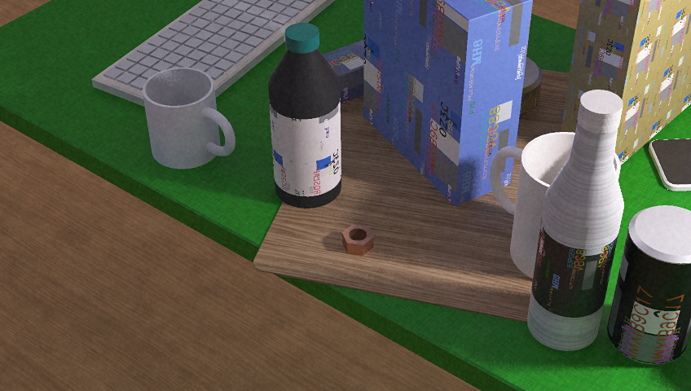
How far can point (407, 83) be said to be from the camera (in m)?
1.04

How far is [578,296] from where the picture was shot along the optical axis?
85.6 centimetres

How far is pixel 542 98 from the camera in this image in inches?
46.22

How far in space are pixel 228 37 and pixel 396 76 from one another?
0.28m

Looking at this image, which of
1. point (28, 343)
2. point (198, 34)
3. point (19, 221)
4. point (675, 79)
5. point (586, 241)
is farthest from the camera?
point (19, 221)

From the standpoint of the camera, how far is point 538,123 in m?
1.14

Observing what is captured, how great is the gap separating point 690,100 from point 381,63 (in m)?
0.35

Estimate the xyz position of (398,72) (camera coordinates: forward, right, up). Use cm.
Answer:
(104.7, 5.2, 11.9)

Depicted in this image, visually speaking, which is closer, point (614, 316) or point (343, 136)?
point (614, 316)

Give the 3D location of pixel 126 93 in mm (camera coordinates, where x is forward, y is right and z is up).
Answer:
(1173, -237, 111)

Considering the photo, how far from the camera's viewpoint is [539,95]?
1155mm

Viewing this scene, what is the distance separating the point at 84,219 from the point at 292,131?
1389mm

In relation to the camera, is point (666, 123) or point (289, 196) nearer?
point (289, 196)

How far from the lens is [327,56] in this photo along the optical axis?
1.17m

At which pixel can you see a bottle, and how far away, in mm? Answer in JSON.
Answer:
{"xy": [578, 231], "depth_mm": 812}

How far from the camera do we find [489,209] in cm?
103.4

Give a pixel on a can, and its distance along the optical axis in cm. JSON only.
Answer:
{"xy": [653, 287], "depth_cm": 83.0}

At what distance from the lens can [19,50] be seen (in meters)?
1.26

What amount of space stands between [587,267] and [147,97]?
0.47m
